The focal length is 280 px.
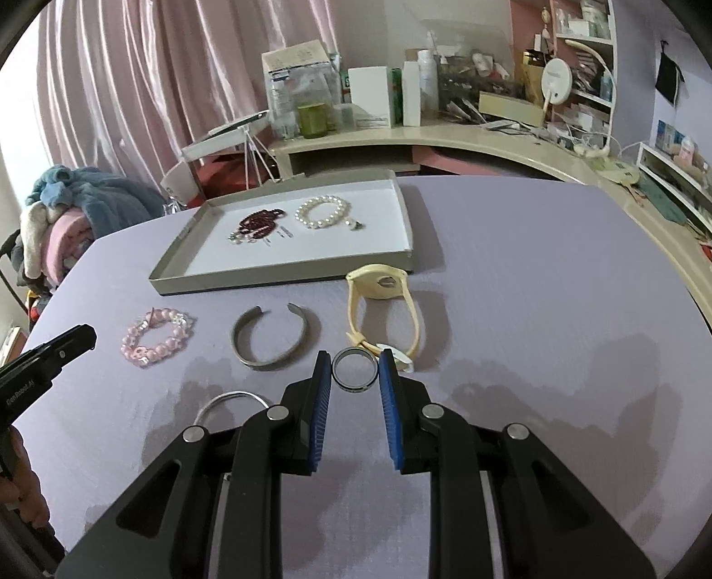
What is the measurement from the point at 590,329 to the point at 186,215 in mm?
603

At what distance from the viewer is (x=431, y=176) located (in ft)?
1.329

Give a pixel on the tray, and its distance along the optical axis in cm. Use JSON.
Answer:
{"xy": [283, 275], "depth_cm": 25.6}

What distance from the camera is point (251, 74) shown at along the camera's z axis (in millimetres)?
755

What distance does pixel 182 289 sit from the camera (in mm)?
272

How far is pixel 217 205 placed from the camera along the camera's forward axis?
399 millimetres

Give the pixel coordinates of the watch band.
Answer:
(383, 307)

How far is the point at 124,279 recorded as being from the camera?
0.329 meters

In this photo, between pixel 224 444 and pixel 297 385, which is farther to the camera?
pixel 297 385

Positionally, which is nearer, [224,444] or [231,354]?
[224,444]

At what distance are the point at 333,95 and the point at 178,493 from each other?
0.849 meters

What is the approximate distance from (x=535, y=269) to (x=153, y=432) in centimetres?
38.3

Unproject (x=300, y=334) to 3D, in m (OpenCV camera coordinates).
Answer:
(-0.043, 0.035, 0.213)

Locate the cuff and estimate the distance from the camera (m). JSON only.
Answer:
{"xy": [274, 339], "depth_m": 0.223}

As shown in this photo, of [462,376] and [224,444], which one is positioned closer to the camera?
[224,444]

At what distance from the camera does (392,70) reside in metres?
0.597

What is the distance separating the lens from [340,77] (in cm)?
63.2

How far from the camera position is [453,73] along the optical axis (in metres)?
0.702

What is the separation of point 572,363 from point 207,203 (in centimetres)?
50.7

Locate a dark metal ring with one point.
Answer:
[355,369]

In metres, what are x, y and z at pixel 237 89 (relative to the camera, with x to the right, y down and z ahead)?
(-0.432, -0.727, 0.765)
